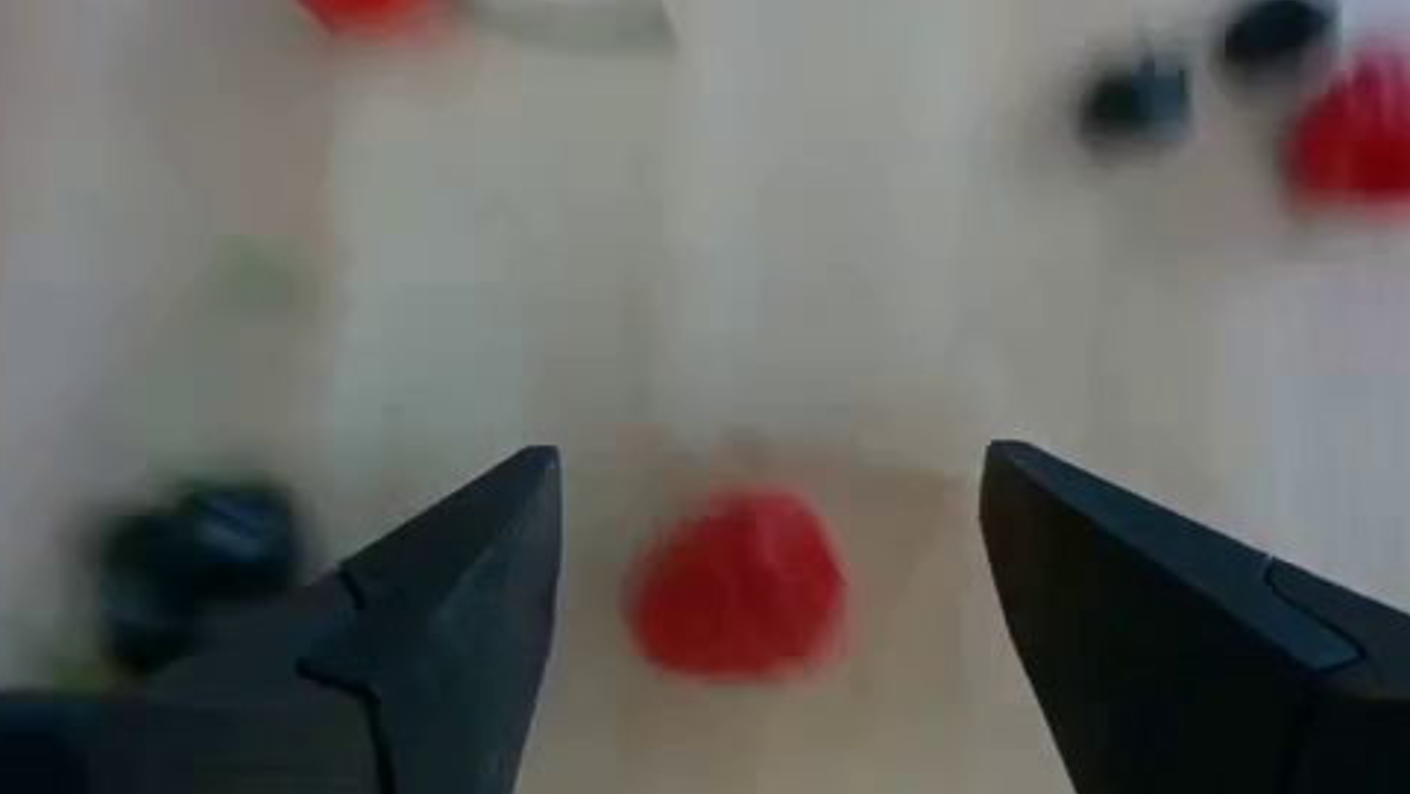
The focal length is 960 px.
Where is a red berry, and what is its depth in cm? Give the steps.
Pixel: (734, 581)
Edge pixels: (628, 585), (845, 585)
Span in the image = 845 - 628 = 217 px
True span ~ 2.9 cm
Depth = focal length * true span / span in the image = 960 * 2.9 / 217 = 12.8 cm
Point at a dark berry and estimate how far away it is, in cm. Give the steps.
Pixel: (197, 543)
Edge pixels: (237, 481), (237, 599)
Span in the image = 599 - 481 = 118 px
True span ~ 1.3 cm
Depth = focal length * true span / span in the image = 960 * 1.3 / 118 = 10.6 cm
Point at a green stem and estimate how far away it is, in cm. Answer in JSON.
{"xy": [570, 24], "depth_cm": 14.3}
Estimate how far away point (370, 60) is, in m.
0.139
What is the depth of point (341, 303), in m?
0.133
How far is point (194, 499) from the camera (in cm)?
11.1
